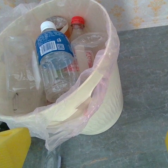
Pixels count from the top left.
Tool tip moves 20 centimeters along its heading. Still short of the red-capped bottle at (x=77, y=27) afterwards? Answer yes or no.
yes
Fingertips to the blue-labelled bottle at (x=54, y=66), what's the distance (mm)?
157
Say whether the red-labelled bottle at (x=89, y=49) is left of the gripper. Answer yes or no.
yes
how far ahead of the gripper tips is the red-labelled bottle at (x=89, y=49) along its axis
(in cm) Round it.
15
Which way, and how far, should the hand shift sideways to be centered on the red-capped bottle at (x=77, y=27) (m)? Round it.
left by 0.05
